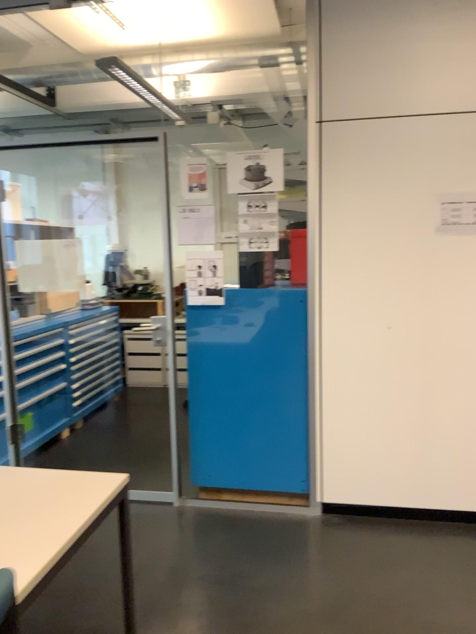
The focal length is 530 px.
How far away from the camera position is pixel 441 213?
262 centimetres

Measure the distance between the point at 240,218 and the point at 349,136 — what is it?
26.9 inches

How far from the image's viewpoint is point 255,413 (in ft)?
9.75

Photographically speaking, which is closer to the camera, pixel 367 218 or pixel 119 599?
pixel 119 599

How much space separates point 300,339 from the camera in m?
2.87

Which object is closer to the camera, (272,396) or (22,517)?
(22,517)

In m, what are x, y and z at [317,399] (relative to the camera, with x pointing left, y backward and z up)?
(-0.42, -2.86, -0.45)

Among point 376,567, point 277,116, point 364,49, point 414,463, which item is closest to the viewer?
point 376,567

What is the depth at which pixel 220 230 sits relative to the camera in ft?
9.38

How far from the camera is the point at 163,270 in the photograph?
2916 millimetres

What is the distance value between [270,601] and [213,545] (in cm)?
50

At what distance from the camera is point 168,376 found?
9.70 ft

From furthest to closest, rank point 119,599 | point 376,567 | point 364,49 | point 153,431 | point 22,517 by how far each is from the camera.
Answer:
point 153,431
point 364,49
point 376,567
point 119,599
point 22,517

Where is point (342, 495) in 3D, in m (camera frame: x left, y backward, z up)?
(-0.57, -2.92, -0.99)

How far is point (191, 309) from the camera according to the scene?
9.70 feet

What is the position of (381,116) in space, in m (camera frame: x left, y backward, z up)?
(-0.70, -2.61, 0.98)

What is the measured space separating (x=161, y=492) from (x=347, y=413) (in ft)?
4.00

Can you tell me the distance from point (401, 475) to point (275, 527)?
2.39 ft

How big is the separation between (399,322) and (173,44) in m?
3.17

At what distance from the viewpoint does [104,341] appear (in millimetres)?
4996

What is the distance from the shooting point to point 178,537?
2697mm

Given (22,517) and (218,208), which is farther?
(218,208)

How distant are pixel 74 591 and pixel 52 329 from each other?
2150 mm
